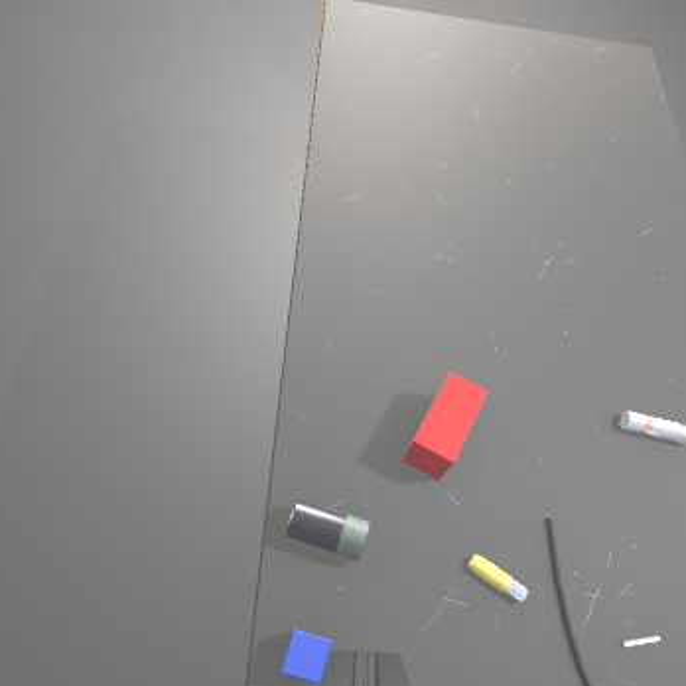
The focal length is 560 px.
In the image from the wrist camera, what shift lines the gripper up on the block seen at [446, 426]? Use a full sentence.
The gripper is lined up with the block seen at [446, 426] once it moves 2.5 inches to the right and 0.3 inches up.
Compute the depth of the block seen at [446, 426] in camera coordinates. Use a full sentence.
The block seen at [446, 426] lies at roughly 18.7 inches from the camera.
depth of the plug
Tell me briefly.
The plug lies at roughly 18.2 inches from the camera.
